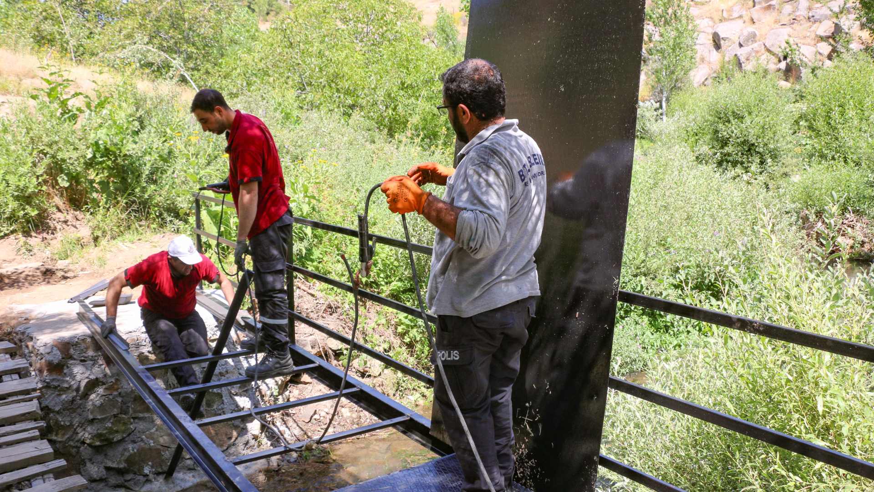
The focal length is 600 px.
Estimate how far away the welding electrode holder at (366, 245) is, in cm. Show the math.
Endpoints: (363, 213), (365, 277)
Actual span ≈ 28.7 cm
Apparent span = √((365 − 363)² + (277 − 213)²) = 64 px
Distance = focal length × actual span / apparent span = 600 × 28.7 / 64 = 269.1 cm
